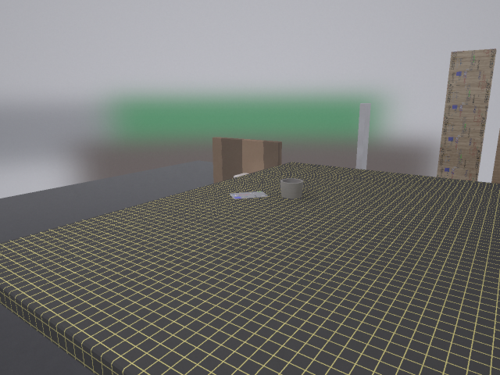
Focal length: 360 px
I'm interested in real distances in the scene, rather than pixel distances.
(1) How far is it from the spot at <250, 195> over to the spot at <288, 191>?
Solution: 0.096 m
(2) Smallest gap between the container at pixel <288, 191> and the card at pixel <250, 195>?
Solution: 0.032 m
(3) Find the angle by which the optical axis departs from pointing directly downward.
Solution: 76°
